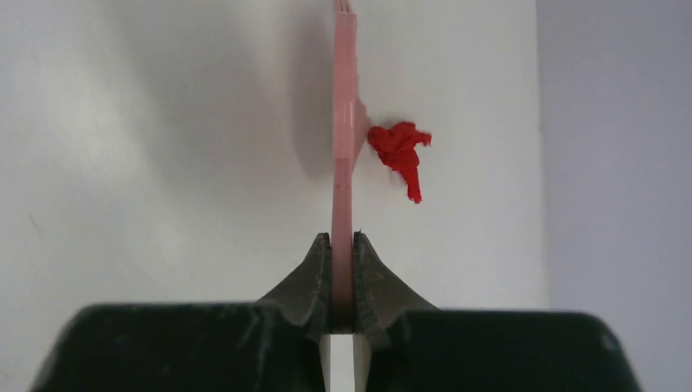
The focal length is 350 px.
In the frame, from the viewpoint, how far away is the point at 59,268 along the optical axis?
20.0cm

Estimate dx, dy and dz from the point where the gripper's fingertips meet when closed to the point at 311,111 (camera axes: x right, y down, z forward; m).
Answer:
(-0.023, -0.079, 0.097)

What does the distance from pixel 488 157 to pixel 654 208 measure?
0.465 ft

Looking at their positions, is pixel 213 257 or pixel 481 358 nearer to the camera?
pixel 481 358

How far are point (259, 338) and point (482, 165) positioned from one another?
1.156 feet

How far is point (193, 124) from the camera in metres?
0.21

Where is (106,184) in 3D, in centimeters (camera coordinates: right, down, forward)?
(-13.7, -0.8, 20.0)

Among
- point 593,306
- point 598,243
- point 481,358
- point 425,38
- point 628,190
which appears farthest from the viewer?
point 593,306

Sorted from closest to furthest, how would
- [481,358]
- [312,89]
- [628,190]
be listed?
[481,358]
[312,89]
[628,190]

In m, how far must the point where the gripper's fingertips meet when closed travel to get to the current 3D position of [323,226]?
0.13

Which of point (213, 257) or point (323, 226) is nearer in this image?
point (213, 257)

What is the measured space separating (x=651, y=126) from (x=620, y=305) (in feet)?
0.61

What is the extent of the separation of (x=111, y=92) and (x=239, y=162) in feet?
0.26

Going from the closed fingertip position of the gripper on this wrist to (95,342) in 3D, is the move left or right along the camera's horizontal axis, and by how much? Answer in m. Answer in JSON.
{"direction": "left", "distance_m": 0.022}

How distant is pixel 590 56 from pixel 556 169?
0.11 m

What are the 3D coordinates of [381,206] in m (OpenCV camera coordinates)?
(0.030, 0.006, 0.304)

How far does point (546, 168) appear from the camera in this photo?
372 millimetres

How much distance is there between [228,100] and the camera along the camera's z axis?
0.715ft

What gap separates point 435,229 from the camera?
1.142 ft

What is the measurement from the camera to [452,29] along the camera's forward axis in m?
0.28

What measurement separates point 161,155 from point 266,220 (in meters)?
0.08

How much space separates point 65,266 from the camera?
0.20 meters

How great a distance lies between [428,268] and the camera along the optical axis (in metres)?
0.36

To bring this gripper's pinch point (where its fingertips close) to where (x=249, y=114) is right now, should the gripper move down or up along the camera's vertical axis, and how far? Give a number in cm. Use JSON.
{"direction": "up", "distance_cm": 7.2}

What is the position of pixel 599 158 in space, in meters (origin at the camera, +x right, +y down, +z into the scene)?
(0.233, -0.037, 0.322)

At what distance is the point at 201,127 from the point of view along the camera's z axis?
21.5cm

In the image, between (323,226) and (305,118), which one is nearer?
(305,118)
